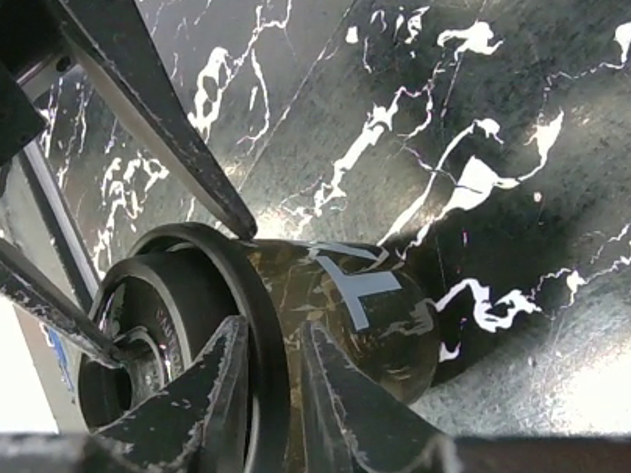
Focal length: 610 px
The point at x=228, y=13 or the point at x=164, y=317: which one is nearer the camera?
point at x=164, y=317

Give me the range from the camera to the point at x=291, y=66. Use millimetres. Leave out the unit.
271

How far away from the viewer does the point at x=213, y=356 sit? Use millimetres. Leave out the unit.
114

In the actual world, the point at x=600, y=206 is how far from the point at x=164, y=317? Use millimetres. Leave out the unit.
129

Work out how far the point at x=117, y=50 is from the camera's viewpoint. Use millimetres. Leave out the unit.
155

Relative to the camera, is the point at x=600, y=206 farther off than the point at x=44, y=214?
no

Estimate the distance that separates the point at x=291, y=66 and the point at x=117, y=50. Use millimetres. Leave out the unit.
125

